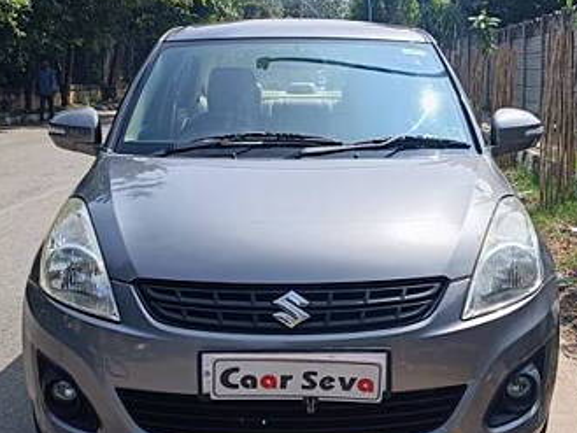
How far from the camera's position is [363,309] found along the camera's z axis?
10.1 feet

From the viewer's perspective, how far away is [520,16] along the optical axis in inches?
1761

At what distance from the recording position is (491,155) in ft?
15.0

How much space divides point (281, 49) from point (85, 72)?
42572mm

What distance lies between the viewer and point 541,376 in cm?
330

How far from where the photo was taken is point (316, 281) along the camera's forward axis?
308 centimetres

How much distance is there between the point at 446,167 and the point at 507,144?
0.93 meters

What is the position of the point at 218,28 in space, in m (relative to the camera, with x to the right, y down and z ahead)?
(-0.35, -0.95, 5.25)

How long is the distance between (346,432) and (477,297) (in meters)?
0.60

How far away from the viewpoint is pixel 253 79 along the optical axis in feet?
15.4

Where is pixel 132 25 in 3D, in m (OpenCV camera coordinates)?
(-6.44, -7.90, 43.17)

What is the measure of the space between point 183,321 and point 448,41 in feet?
149

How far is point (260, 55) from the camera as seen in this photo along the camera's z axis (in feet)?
16.0

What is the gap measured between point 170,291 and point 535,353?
1184mm

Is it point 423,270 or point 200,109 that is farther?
point 200,109

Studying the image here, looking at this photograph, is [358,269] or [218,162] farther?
[218,162]

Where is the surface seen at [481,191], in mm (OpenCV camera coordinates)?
(706, -90, 3714)

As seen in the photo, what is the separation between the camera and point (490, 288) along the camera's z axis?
3246mm

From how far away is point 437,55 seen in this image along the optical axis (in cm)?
503

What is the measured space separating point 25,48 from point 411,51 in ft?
92.1

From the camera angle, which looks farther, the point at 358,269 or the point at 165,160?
the point at 165,160
